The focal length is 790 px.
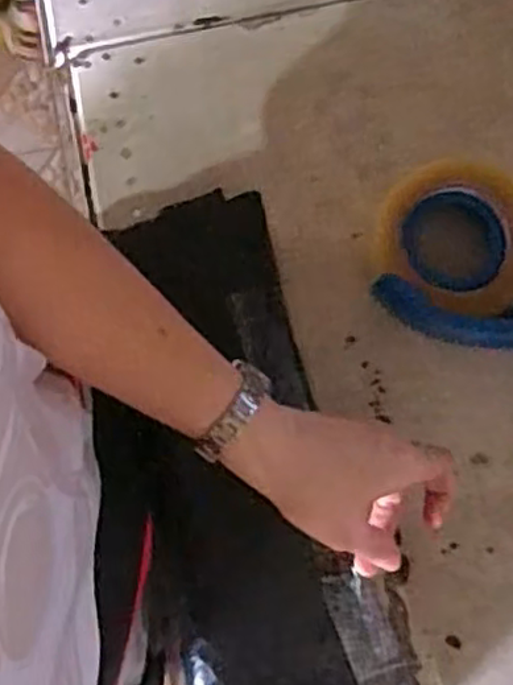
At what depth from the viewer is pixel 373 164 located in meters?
0.617

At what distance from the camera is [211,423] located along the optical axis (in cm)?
39.5

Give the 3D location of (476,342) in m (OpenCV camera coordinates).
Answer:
(0.159, -0.003, 0.570)

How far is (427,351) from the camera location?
0.588m

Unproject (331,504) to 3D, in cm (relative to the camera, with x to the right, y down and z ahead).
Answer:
(4.1, 8.4, 43.4)

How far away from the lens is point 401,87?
626 millimetres

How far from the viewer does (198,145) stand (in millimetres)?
616

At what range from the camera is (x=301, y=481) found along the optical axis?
42.5 cm

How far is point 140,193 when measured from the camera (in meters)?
0.614

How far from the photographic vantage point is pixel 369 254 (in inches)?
23.84

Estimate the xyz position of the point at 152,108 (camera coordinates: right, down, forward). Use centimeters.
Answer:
(-8.4, -19.1, 62.4)

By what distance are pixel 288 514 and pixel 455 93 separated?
378 mm

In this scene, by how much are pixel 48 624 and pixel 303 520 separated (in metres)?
0.181

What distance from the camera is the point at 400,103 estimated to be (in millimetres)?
624
